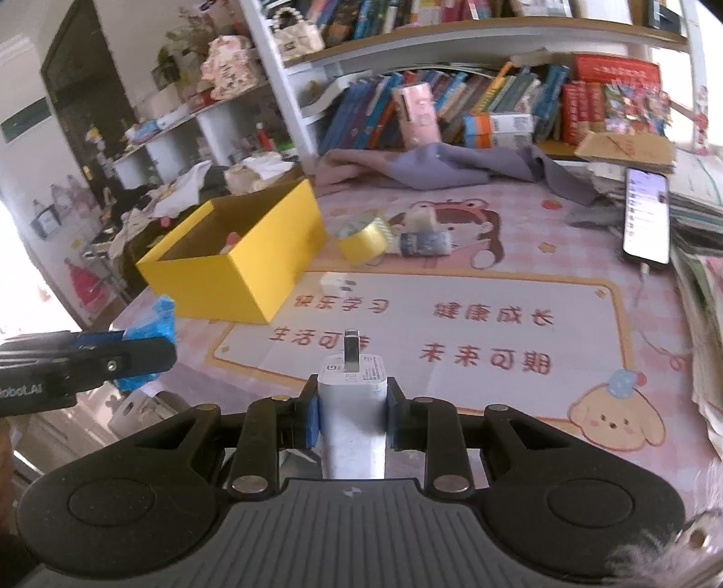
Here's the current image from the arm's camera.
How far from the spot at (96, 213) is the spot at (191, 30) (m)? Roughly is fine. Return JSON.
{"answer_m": 2.03}
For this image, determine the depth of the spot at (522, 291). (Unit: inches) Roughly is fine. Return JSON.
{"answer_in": 15}
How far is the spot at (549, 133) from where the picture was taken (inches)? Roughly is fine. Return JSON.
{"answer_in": 24}
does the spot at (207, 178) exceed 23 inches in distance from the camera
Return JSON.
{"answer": true}
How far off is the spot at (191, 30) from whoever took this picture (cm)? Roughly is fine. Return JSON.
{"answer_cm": 77}
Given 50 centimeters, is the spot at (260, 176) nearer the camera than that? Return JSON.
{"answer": false}
